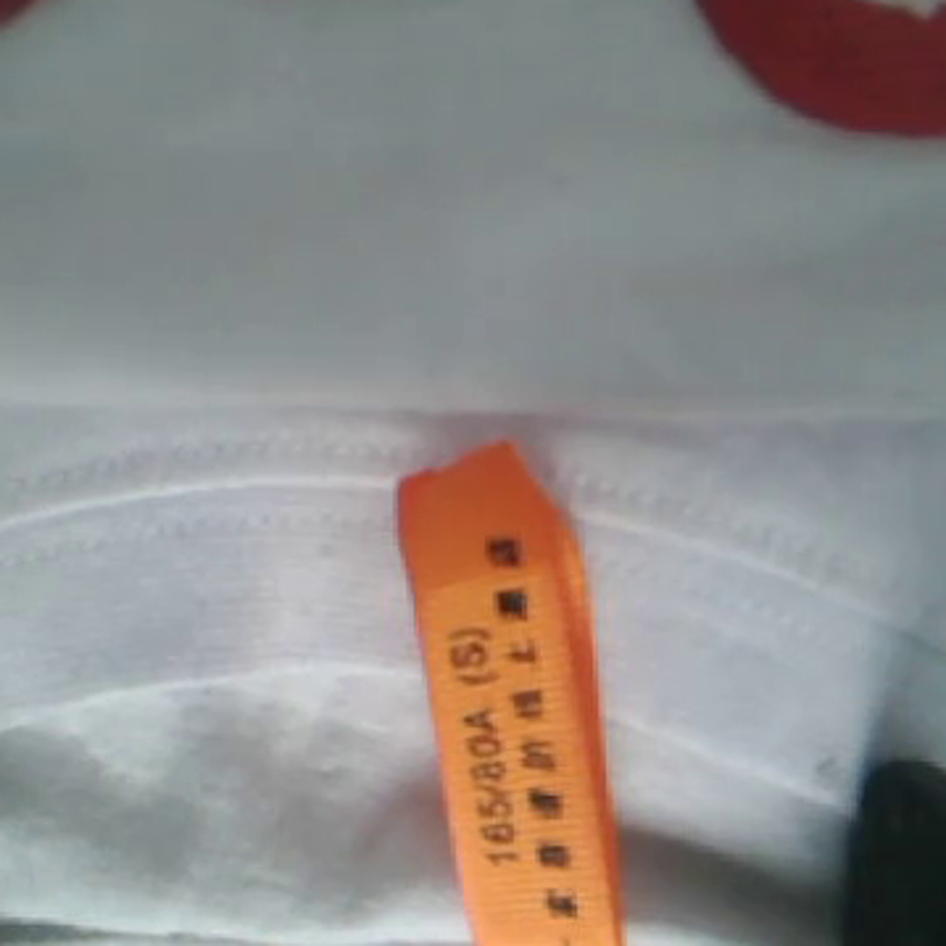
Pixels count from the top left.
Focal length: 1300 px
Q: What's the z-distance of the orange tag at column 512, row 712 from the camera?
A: 10.6cm
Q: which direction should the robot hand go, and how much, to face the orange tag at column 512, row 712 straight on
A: right: 0.8cm / up: 1.8cm
